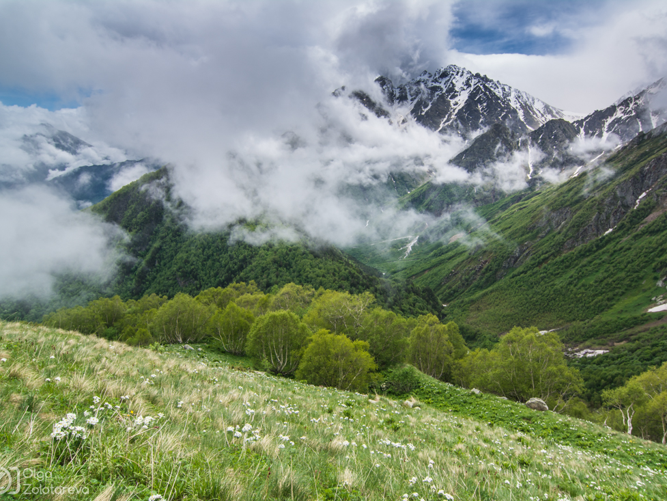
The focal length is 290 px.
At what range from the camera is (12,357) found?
6.71m

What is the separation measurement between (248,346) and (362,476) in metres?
43.4

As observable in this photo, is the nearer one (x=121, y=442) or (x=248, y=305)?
(x=121, y=442)

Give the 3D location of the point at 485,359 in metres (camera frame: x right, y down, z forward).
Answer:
(28.46, 20.75, 53.55)

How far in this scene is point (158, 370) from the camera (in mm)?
9313

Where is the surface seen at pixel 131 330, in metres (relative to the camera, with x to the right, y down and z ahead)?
(-46.40, 19.06, 69.53)

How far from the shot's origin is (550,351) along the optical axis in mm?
43241

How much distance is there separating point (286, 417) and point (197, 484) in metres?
5.11

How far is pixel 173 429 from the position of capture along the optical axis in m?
4.34

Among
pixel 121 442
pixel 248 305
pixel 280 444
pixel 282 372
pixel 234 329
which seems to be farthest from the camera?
pixel 248 305

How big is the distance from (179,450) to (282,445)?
1872 millimetres

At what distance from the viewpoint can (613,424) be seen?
48421 mm

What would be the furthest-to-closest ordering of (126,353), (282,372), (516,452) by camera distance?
(282,372), (126,353), (516,452)

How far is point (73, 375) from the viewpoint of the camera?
20.1 ft

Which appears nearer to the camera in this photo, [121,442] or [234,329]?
[121,442]

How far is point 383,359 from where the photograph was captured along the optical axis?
49746 mm

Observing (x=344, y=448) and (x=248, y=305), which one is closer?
(x=344, y=448)

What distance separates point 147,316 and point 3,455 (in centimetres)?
8292

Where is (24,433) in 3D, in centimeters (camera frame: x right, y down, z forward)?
(-321, 194, 317)

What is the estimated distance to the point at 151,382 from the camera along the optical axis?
7152 mm

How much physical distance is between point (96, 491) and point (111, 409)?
7.73 feet

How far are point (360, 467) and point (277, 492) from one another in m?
1.86

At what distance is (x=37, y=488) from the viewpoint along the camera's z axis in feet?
8.06
